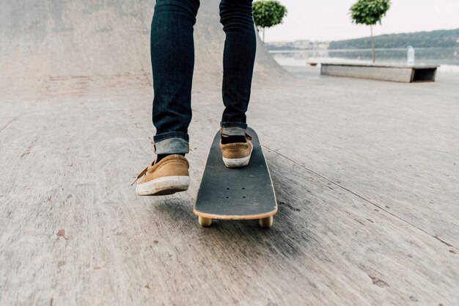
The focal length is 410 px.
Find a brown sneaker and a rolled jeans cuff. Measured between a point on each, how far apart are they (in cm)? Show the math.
Brown sneaker: at (164, 177), depth ≈ 110.7 cm
Rolled jeans cuff: at (171, 143), depth ≈ 116.2 cm
Difference across the image ≈ 9.2 cm
Depth difference = 116.2 − 110.7 = 5.5 cm
Straight-line distance = √(difference across the image² + depth difference²) = √(9.2² + 5.5²) = 10.7 cm
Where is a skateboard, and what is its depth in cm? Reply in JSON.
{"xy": [236, 188], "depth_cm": 118.7}
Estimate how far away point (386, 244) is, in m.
1.034
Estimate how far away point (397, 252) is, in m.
1.003
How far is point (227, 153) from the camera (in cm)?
133.4
